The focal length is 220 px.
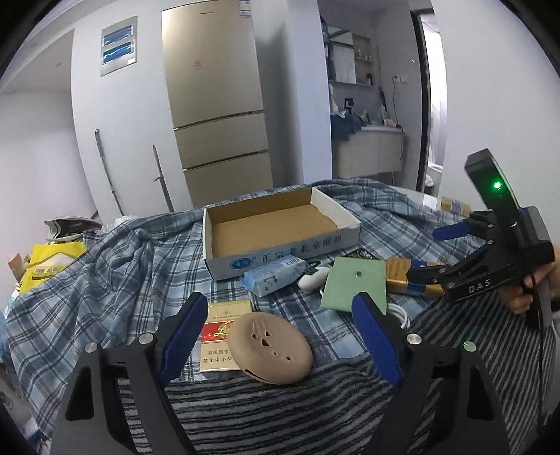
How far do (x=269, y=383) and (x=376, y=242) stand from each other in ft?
0.944

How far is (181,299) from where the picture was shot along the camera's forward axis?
0.900 ft

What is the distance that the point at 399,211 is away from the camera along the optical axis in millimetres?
385

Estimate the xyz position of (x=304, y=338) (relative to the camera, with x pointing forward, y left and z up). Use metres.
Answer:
(0.196, -0.024, -0.101)

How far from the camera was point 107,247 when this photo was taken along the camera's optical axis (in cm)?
34.0

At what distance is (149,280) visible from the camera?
0.301 m

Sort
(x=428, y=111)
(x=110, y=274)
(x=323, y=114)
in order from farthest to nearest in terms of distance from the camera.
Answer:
(x=428, y=111) > (x=323, y=114) > (x=110, y=274)

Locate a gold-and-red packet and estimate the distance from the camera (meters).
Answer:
(220, 332), 0.200 meters

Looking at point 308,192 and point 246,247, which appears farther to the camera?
point 308,192

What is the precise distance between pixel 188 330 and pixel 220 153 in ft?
3.986

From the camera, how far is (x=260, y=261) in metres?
0.298

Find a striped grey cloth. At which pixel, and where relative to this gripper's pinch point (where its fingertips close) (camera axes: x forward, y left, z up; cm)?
(280, 412), offset (-1.4, 0.0, -9.2)

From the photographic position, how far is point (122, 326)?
8.28 inches

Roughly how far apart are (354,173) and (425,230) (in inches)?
55.57

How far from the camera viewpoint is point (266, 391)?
5.30 inches

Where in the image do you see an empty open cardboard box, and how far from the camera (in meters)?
(280, 228), 0.411 meters

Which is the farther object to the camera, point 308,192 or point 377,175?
point 377,175

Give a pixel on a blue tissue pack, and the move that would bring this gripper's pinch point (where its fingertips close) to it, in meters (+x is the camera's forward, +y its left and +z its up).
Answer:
(276,278), offset (0.125, 0.004, -0.015)

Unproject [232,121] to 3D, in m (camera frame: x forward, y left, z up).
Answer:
(1.071, 0.269, 0.647)

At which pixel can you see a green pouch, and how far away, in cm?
[354, 285], 23.0 cm

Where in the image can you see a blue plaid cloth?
(104, 273)

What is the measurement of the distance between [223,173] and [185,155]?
9.89 inches

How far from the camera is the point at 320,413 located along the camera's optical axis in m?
0.116
